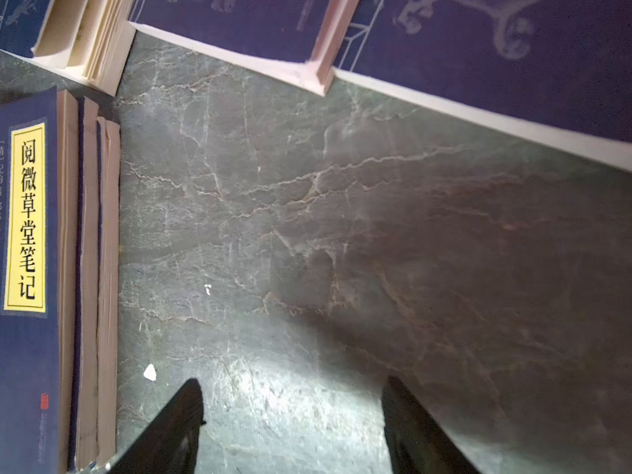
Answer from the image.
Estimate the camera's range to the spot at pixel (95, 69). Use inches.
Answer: 6.3 in.
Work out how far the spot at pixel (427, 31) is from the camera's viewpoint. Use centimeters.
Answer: 11.6 cm.
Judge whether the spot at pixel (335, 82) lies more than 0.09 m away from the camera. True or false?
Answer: True.
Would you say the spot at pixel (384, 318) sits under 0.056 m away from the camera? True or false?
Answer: False.
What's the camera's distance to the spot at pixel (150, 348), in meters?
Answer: 0.157 m.
